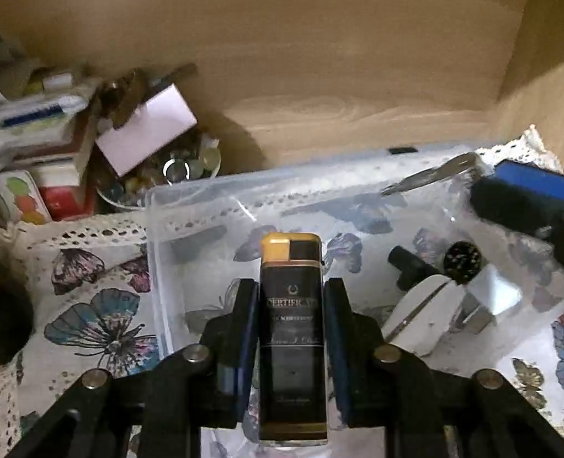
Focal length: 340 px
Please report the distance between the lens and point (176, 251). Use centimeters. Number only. 24.8
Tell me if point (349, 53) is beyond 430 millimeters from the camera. no
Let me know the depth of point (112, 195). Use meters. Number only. 0.230
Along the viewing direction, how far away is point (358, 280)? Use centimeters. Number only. 24.8
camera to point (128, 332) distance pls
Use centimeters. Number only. 19.7
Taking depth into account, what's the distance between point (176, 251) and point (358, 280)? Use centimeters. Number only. 13.9
